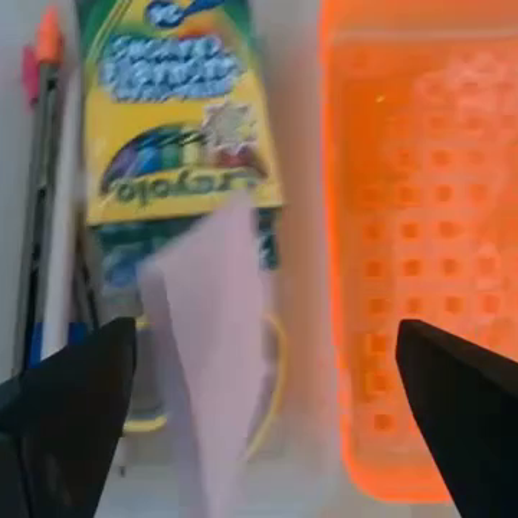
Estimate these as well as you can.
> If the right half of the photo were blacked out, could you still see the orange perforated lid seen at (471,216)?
No
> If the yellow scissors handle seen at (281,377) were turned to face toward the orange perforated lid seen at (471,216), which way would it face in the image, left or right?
Right
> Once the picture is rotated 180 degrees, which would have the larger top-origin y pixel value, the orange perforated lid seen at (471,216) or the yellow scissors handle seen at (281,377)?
The orange perforated lid
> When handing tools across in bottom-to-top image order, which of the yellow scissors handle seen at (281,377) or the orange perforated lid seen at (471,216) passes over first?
The yellow scissors handle
